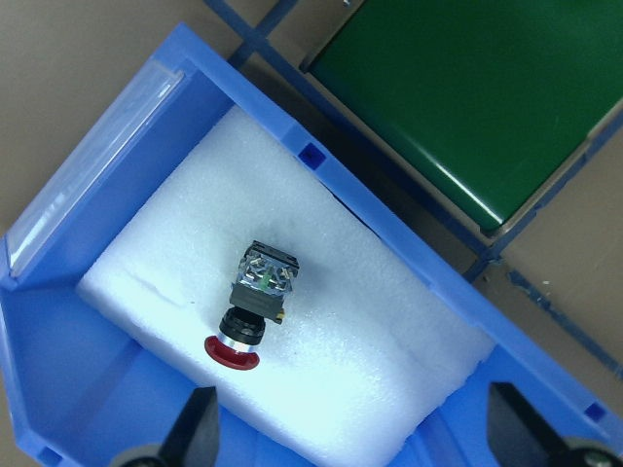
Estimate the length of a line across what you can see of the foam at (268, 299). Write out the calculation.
Actual size ≈ 26.5 cm
Edge pixels: (153, 195), (412, 429)
Size in the image = sqrt((412 - 153)^2 + (429 - 195)^2) = 349 px
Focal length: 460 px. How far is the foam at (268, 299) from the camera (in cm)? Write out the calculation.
Distance from the camera = focal length * actual size / size in the image = 460 * 26.5 / 349 = 34.9 cm
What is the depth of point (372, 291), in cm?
33.0
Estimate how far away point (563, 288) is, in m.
0.36
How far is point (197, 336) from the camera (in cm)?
33.5
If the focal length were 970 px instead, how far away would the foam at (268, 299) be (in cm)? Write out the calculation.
Distance from the camera = focal length * actual size / size in the image = 970 * 26.5 / 349 = 73.7 cm
